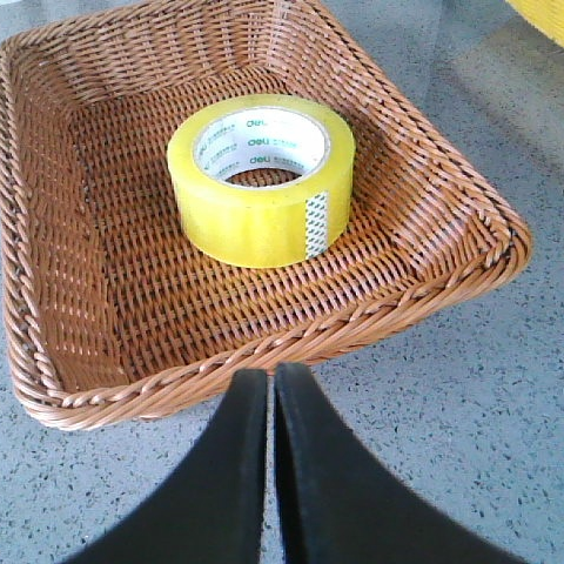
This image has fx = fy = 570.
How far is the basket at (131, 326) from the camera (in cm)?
30.1
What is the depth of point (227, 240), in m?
0.324
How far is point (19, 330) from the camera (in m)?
0.250
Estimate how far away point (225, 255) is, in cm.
33.5
